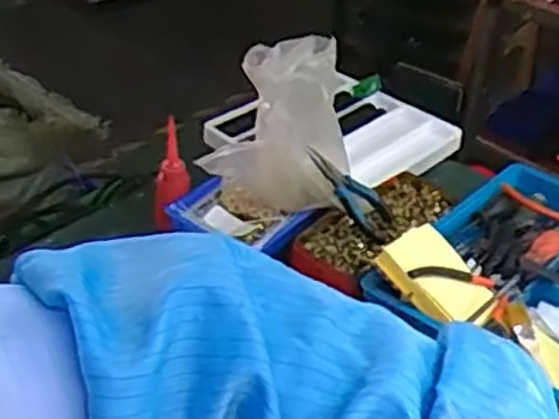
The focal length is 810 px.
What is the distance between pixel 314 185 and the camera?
40.92 inches

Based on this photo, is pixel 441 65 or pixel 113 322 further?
pixel 441 65

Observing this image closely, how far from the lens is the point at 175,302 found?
260 millimetres

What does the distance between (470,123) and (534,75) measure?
216 mm

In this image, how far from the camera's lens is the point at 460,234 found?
1.047 meters

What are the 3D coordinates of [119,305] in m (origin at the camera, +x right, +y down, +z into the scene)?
(-0.052, 0.031, 0.261)

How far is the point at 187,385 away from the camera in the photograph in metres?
0.256

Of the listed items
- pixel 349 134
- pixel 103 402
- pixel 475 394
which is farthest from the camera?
pixel 349 134

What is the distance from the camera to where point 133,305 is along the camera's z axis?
0.262m

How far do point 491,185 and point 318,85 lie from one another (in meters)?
0.321

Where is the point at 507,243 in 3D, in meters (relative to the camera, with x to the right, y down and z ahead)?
(0.290, 0.043, 1.026)

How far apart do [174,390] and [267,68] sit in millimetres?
680

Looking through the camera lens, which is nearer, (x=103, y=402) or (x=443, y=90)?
(x=103, y=402)

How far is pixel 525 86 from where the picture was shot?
211.7 centimetres

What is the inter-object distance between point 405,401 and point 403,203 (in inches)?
34.83

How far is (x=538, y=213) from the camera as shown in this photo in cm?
108.5

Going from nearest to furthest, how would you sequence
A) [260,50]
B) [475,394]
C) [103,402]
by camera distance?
[103,402] < [475,394] < [260,50]

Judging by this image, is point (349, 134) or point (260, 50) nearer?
point (260, 50)

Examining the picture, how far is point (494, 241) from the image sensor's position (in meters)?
1.042

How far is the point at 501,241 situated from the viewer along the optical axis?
1.030 metres

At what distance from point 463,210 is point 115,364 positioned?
34.83 inches

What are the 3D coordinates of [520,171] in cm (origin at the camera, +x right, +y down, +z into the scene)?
(34.0, -5.4, 113.8)

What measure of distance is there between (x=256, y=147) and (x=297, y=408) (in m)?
0.753
